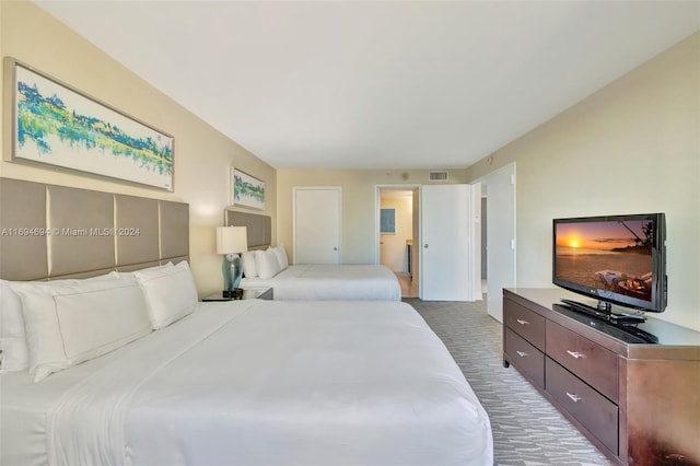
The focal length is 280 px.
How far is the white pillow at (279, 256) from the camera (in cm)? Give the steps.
Opposite edges: (277, 245), (286, 268)
True span ≈ 37.6 cm
Span in pixels = √((286 − 277)² + (268 − 245)²) = 25 px
Distance = focal length × true span / span in pixels = 280 × 37.6 / 25 = 421.1 cm
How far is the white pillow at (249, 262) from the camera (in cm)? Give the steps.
Opposite edges: (247, 251), (250, 278)
True span ≈ 33.2 cm
Span in pixels = √((250 − 247)² + (278 − 251)²) = 27 px
Distance = focal length × true span / span in pixels = 280 × 33.2 / 27 = 344.3 cm
